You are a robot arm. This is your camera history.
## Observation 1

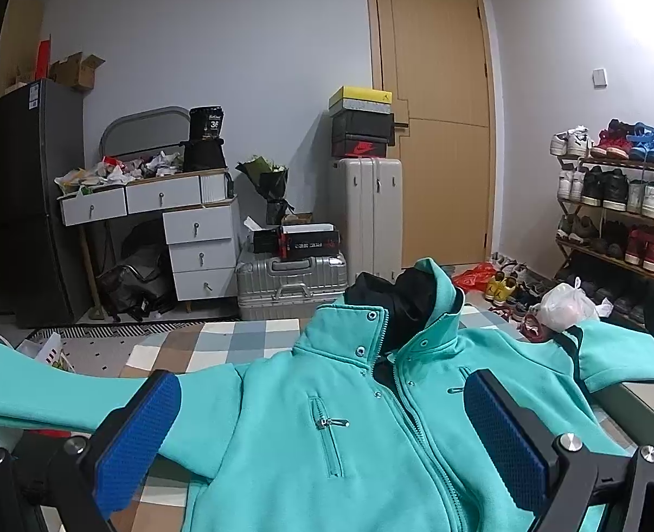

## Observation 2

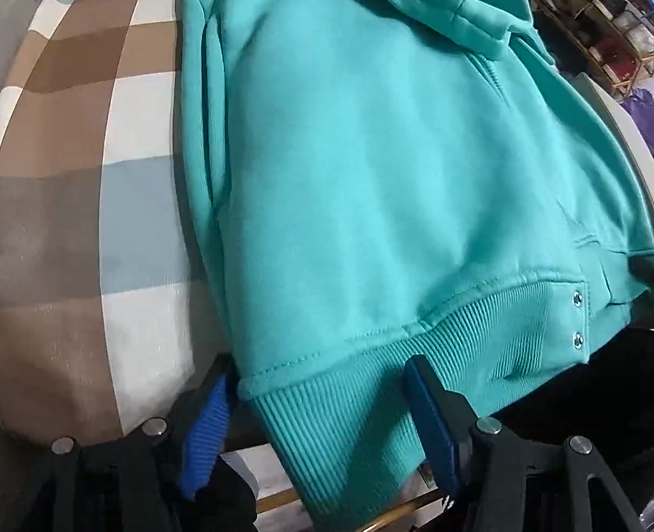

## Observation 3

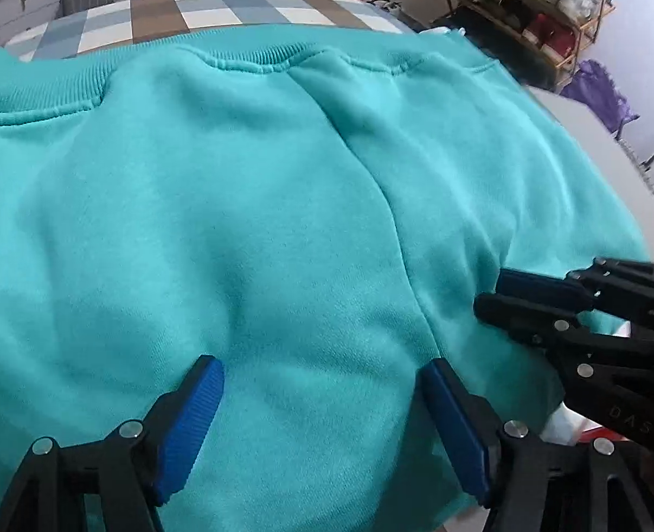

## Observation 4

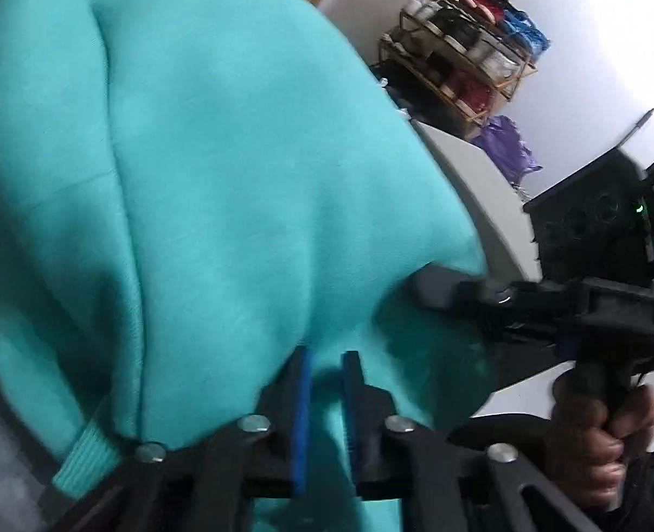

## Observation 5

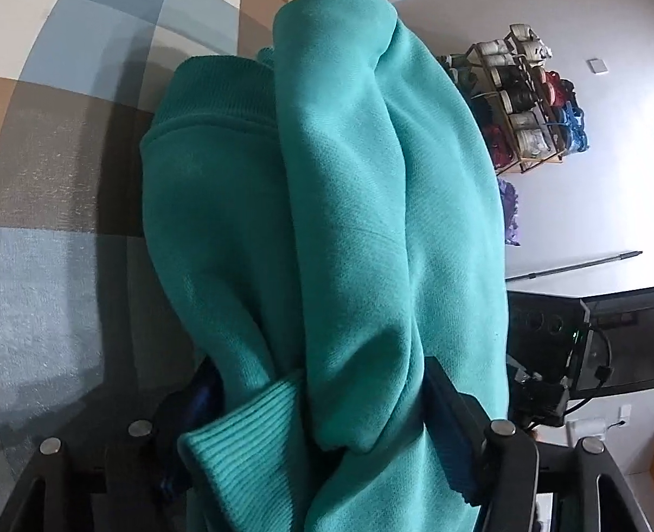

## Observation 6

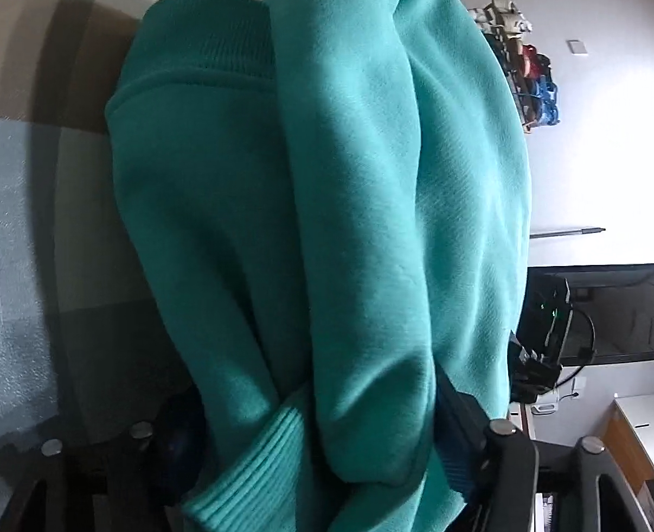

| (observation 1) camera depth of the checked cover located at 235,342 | 52 centimetres. |
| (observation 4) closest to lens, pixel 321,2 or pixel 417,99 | Pixel 417,99. |
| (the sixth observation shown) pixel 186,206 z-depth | 8 centimetres. |
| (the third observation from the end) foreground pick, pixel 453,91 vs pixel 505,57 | Pixel 505,57. |
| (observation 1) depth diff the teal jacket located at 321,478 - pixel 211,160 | -117 centimetres. |
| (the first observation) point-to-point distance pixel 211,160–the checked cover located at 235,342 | 116 centimetres. |
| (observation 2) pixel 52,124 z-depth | 9 centimetres. |
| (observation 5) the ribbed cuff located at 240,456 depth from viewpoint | 7 centimetres. |
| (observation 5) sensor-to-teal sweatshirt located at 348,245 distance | 8 centimetres. |
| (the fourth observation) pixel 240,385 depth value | 10 centimetres. |
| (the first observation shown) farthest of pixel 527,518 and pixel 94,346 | Pixel 94,346. |
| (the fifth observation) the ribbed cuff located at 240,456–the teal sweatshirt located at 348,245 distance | 6 centimetres. |
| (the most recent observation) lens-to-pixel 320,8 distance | 6 centimetres. |
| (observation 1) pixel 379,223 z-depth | 151 centimetres. |
